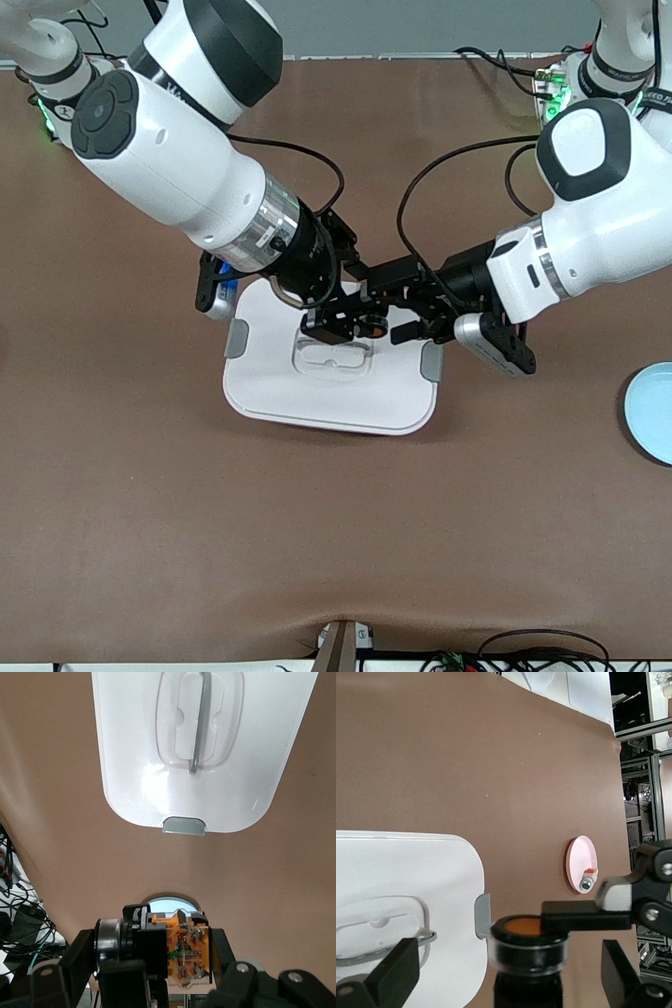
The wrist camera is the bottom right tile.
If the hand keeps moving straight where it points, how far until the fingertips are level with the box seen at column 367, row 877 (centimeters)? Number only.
16.0

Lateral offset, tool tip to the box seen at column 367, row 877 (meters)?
left by 0.160

